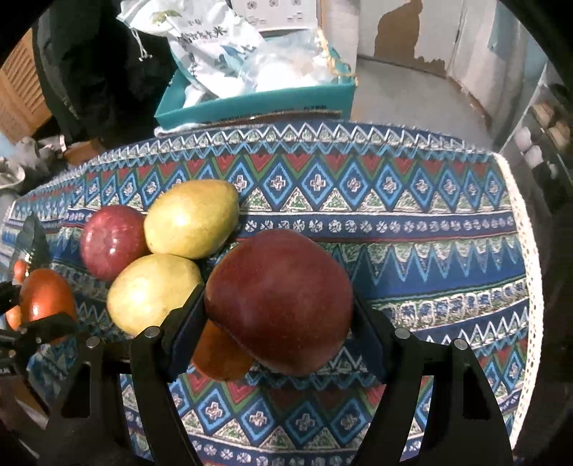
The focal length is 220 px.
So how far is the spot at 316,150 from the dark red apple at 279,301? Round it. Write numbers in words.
seven inches

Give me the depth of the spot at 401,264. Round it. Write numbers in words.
six inches

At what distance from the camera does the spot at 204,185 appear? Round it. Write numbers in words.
six inches

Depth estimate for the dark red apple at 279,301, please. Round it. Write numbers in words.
three inches

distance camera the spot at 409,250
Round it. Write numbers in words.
seven inches

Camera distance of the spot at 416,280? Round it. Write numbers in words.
six inches

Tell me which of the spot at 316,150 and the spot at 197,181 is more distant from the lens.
the spot at 316,150

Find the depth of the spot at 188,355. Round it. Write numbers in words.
three inches

